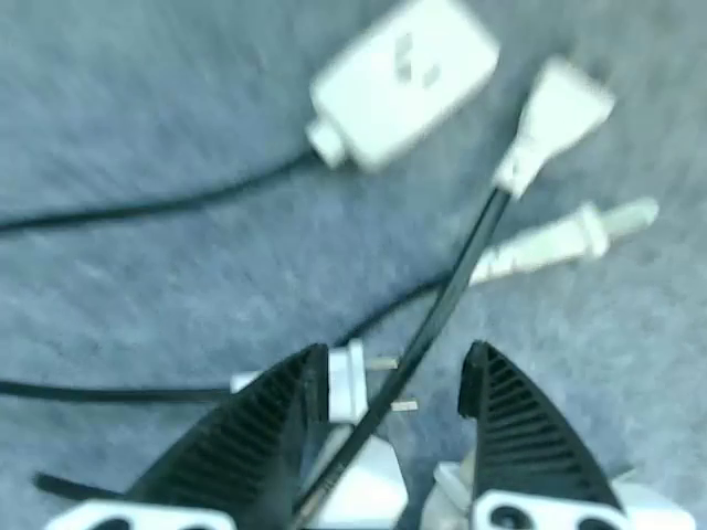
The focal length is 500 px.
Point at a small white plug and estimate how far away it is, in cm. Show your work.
Pixel: (568, 104)
Edge pixels: (509, 191), (586, 76)
Size in the image = √((586 - 509)² + (191 - 76)²) = 138 px
Actual size ≈ 4.5 cm
Depth = focal length × actual size / size in the image = 500 × 4.5 / 138 = 16.3 cm
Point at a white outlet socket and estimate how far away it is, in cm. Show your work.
Pixel: (423, 60)
Edge pixels: (359, 38), (431, 126)
Size in the image = √((431 - 359)² + (126 - 38)²) = 114 px
Actual size ≈ 3.2 cm
Depth = focal length × actual size / size in the image = 500 × 3.2 / 114 = 14.0 cm
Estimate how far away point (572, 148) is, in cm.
16.0
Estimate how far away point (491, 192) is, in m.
0.161
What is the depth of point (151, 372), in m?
0.164
